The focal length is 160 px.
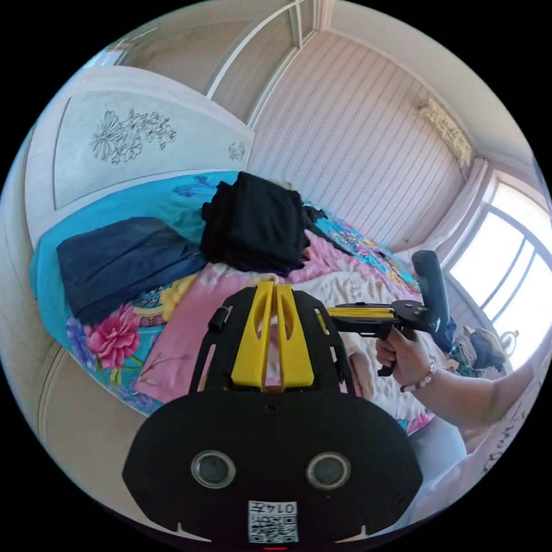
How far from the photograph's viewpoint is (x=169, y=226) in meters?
0.496

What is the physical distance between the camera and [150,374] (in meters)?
0.206

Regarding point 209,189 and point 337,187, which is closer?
point 209,189

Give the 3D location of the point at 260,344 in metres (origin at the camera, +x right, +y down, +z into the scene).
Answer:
(-0.009, 0.030, 0.074)

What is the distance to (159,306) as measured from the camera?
0.998 feet

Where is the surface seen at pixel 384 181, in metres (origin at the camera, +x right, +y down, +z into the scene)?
(1.341, -1.255, 1.551)

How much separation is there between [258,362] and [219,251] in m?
0.436

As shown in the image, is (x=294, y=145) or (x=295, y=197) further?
(x=294, y=145)

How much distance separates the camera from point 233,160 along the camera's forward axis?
1.375 meters

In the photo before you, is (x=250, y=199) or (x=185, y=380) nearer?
(x=185, y=380)

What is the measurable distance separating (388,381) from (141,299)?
0.731m

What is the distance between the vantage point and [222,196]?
54.7 cm

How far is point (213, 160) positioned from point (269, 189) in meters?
1.029

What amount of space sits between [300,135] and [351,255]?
1.656 m

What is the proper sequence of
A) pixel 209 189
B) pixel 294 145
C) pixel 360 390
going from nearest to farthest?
pixel 360 390
pixel 209 189
pixel 294 145

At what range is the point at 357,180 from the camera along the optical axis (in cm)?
164.2

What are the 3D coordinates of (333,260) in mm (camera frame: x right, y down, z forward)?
(286, -112, 819)

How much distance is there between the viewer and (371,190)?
66.00 inches

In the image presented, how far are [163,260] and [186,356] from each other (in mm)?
236

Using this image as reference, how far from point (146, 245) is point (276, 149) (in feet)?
6.673

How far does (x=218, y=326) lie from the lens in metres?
0.080

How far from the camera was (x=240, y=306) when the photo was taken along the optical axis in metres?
0.095

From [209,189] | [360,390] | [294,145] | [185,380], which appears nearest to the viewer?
[185,380]
